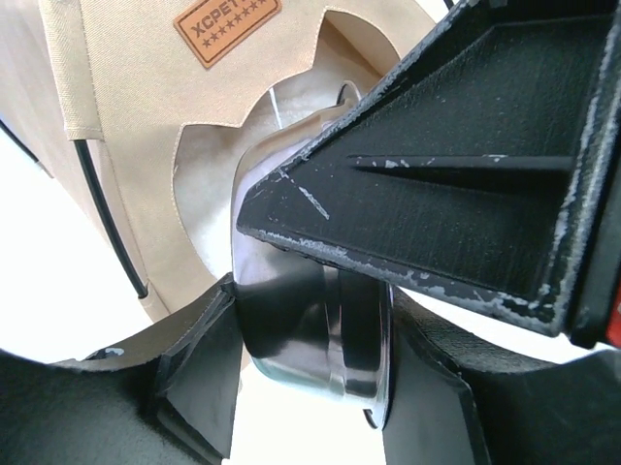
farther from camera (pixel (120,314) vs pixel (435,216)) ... pixel (120,314)
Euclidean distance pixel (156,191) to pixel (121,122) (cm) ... 4.6
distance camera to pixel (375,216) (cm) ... 8.0
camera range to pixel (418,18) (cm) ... 29.0
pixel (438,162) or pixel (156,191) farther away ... pixel (156,191)
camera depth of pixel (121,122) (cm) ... 20.9
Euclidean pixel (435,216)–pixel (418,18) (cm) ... 28.1
